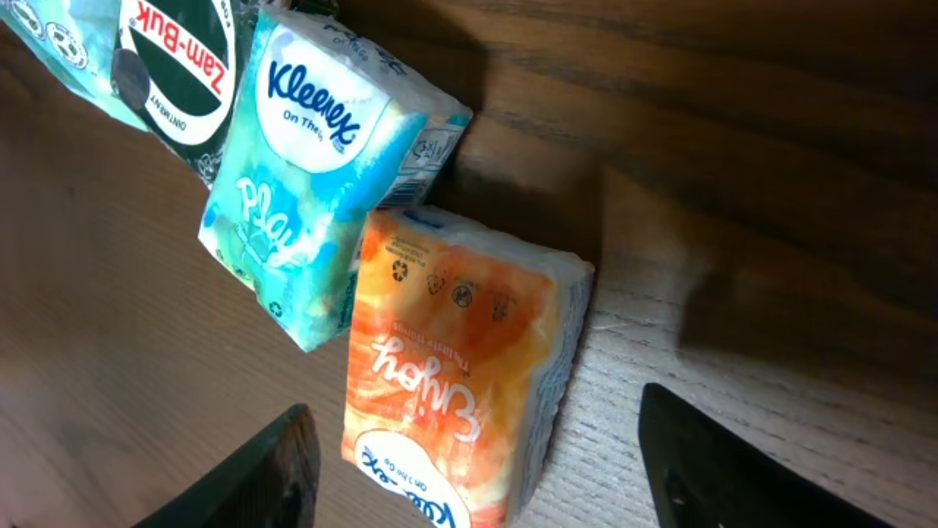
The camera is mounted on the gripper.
Q1. How far does the camera sit from the teal packet @ (66, 28)?
A1. ~5.8 inches

Q2. Say the move that gets the fingers lined up with the teal packet @ (66, 28).
A2. left by 4.9 inches and up by 3.0 inches

